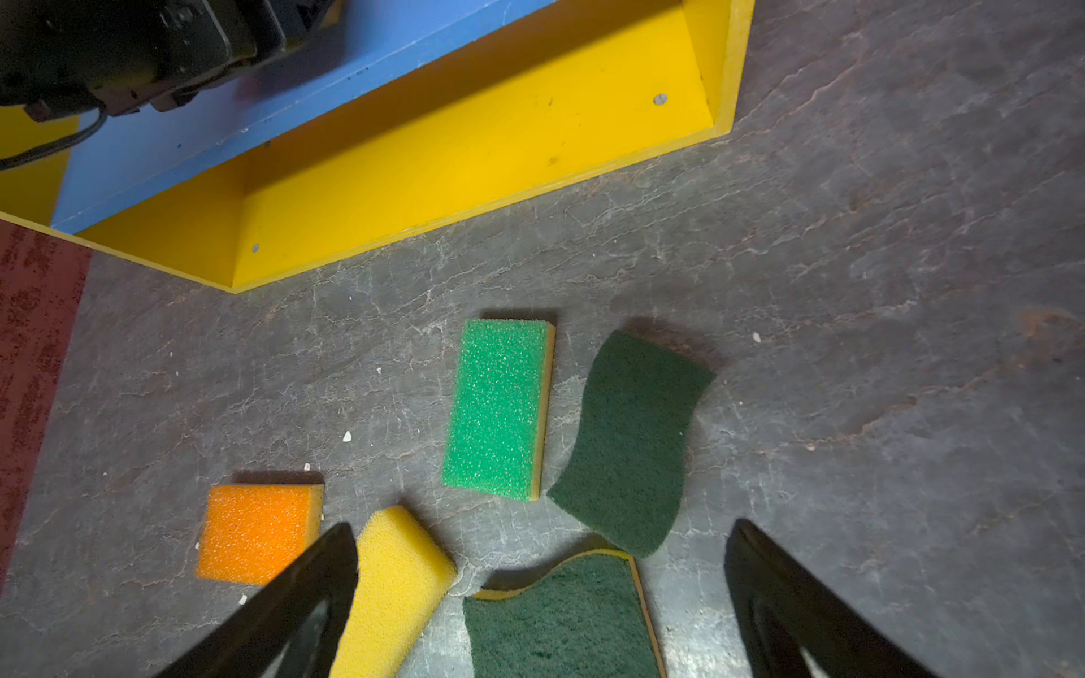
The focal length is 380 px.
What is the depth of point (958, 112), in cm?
22.9
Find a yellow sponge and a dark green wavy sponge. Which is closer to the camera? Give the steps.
Yellow sponge: pixel (404, 570), depth ~ 25.6 cm
Dark green wavy sponge: pixel (570, 627), depth ~ 21.8 cm
Compare the depths: 21.8 < 25.6
Closer to the camera: dark green wavy sponge
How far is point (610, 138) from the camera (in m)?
0.294
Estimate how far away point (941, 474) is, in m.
0.196
